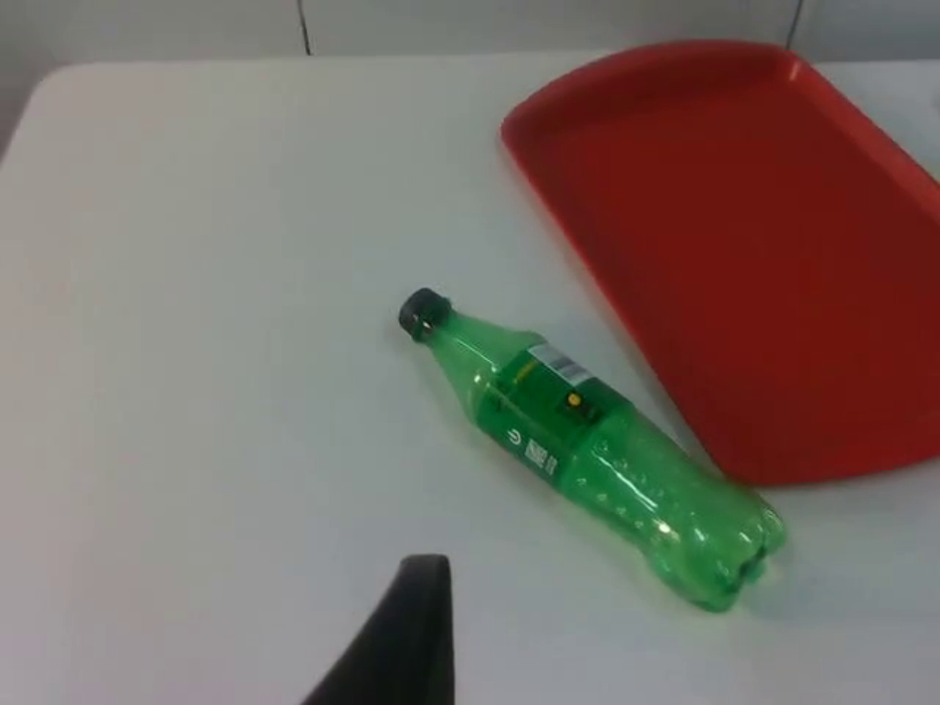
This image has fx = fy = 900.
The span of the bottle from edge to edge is 58 millimetres.
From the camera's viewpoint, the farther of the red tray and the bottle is the red tray.
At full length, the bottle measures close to 238 millimetres.
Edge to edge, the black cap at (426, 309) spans 28 millimetres.
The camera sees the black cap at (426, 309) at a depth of 518 millimetres.
